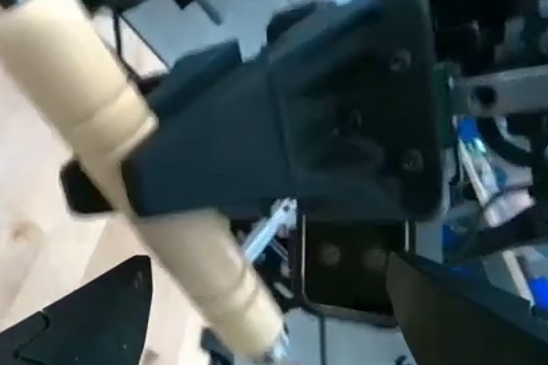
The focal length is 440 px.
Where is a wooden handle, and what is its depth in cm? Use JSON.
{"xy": [49, 47], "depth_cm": 7.3}
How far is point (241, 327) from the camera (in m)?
0.106
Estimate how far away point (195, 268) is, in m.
0.097
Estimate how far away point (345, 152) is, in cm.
11.5
